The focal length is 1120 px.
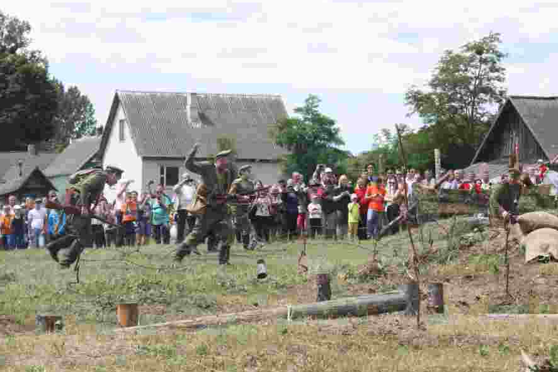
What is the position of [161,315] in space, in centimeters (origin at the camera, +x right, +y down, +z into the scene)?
(-151, 166, 1450)

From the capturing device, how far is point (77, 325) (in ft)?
44.6

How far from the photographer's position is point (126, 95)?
7172cm

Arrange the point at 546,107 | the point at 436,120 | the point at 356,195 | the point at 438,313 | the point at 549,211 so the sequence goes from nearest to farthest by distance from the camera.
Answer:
the point at 438,313 < the point at 549,211 < the point at 356,195 < the point at 546,107 < the point at 436,120

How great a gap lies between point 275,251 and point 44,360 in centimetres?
1412

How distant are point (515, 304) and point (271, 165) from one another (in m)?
56.5

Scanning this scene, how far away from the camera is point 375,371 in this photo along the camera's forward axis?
31.1 feet

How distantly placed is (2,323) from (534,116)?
40.1 metres

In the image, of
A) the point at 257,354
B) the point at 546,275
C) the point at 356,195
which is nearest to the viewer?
the point at 257,354

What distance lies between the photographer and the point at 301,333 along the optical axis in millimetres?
10870

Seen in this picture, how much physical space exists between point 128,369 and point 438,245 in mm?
10782

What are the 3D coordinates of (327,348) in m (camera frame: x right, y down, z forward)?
(0.44, 1.48, 10.24)

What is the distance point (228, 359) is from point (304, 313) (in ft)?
8.88

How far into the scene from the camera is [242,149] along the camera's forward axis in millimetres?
70628

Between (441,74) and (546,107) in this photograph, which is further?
(441,74)

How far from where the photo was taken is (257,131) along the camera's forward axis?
2829 inches

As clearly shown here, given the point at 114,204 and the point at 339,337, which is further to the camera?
the point at 114,204

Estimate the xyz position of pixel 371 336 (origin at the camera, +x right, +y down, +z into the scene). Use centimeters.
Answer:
(89, 144, 1078)

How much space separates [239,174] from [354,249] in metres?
3.22

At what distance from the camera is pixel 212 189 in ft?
65.7

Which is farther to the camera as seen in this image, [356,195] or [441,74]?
[441,74]

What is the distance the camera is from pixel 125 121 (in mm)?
72919

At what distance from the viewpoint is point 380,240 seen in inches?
908
